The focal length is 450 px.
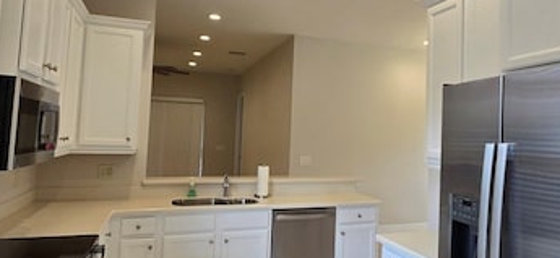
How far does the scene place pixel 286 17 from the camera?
200 inches

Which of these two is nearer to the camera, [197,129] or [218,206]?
[218,206]

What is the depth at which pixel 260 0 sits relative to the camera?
15.0 feet

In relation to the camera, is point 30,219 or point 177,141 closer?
point 30,219

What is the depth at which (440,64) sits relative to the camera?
2471mm

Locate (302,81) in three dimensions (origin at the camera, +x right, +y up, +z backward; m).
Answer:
(0.33, 0.62, -5.89)

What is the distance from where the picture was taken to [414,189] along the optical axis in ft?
21.1

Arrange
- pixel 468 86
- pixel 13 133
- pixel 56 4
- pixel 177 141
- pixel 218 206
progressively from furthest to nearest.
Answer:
pixel 177 141, pixel 218 206, pixel 56 4, pixel 13 133, pixel 468 86

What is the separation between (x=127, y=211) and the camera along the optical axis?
3374 millimetres

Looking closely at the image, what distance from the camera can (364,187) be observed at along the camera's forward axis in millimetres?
6185

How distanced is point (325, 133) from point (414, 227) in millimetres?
1985

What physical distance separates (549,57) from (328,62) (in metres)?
4.55

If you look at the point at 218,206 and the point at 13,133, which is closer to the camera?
the point at 13,133

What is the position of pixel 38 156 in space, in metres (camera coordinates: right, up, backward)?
(-1.13, -0.13, -2.32)

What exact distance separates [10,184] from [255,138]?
15.1 ft

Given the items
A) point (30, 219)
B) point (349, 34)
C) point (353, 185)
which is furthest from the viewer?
point (349, 34)

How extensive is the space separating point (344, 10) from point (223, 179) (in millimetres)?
2178

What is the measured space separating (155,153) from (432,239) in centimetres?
704

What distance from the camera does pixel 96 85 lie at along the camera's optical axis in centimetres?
357

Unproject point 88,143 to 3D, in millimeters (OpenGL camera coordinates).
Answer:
(-1386, -104, -3562)

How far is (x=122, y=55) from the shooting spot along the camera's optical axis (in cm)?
363

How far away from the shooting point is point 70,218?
9.93ft

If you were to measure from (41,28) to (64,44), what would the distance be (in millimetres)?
653
